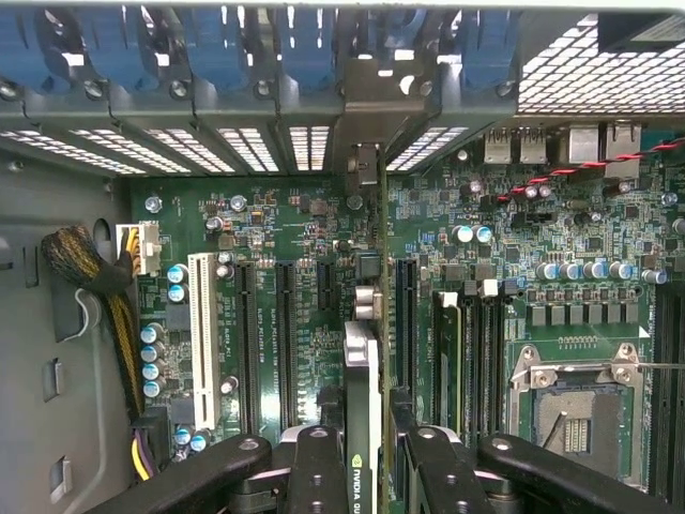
Camera distance of the bare processor socket at pixel [572, 417]?
A) 0.13 m B) 0.39 m C) 0.68 m D) 0.23 m
D
quick check: point [348, 333] or point [135, 300] closer to cam?
A) point [135, 300] B) point [348, 333]
B
depth of the gpu at pixel [363, 396]
A) 0.14 m B) 0.08 m
A
